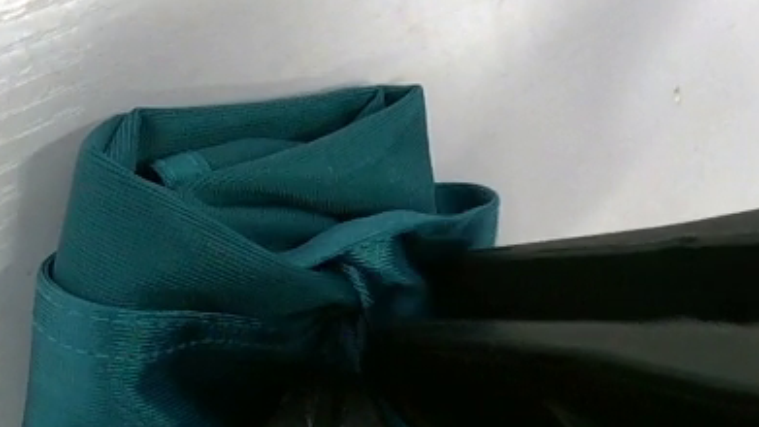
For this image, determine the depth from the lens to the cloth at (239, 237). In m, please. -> 0.114 m
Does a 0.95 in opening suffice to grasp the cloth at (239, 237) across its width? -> no
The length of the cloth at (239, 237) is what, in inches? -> 3.4 in
